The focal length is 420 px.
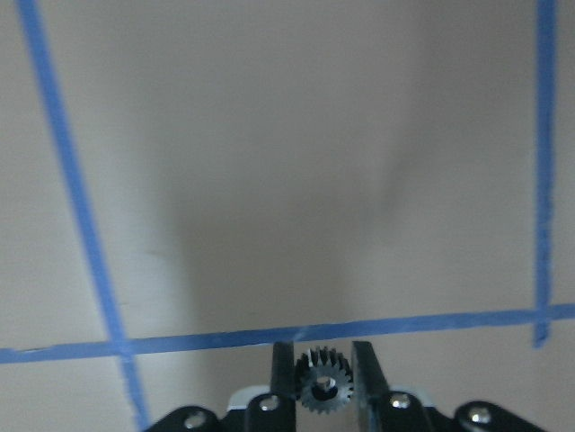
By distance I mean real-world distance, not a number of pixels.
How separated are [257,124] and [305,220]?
5.6 cm

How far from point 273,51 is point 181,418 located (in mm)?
166

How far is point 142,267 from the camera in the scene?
0.759 feet

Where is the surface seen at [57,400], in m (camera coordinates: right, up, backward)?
(-0.141, -0.111, -0.252)

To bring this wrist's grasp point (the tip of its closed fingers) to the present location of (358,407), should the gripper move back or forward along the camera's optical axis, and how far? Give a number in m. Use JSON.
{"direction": "back", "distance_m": 0.049}

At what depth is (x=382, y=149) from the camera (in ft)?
0.708

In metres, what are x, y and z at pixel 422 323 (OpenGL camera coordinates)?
(0.076, -0.061, -0.240)

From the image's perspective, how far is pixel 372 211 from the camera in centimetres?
22.4

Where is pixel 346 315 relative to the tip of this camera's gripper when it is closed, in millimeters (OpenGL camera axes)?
(20, 2, -78)

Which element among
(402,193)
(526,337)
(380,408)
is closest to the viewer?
(380,408)

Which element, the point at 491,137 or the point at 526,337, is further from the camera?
the point at 526,337

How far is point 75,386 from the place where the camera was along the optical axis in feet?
0.819

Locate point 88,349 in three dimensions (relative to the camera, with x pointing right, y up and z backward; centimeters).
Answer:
(-11.8, -7.7, -24.3)

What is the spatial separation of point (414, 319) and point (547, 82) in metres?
0.142

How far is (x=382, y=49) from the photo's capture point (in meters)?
0.204

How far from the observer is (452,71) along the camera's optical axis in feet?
0.679

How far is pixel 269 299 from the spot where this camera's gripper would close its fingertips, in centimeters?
8.0

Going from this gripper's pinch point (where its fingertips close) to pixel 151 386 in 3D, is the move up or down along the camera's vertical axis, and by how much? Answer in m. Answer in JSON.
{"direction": "down", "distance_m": 0.044}

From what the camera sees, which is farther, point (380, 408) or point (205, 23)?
point (205, 23)

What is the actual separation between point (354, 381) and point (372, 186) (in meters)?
0.112

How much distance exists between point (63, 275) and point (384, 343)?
18.7cm

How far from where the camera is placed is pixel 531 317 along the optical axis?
23.9cm

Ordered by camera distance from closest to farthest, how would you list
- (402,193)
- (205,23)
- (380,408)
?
(380,408), (205,23), (402,193)

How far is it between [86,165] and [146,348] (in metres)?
0.109

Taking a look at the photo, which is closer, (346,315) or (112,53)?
(112,53)

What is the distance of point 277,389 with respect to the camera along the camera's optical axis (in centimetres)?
12.3

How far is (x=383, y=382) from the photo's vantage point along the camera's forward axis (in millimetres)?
121
